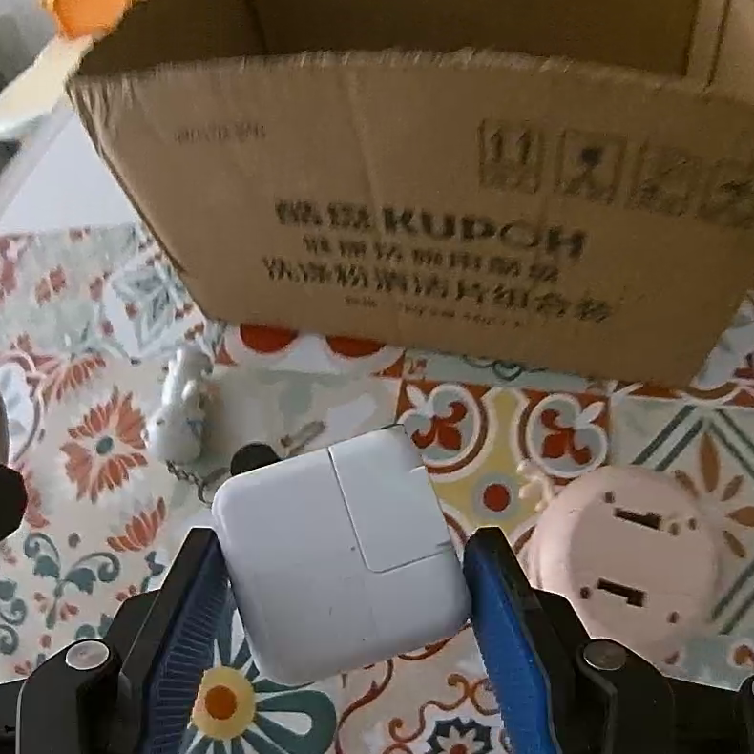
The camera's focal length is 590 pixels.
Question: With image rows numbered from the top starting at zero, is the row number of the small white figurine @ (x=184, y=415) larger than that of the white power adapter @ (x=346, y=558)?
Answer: no

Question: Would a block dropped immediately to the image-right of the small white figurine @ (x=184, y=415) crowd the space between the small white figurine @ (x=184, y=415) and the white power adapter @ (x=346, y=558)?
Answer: yes

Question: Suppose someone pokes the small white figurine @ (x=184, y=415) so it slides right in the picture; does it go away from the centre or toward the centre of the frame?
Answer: toward the centre

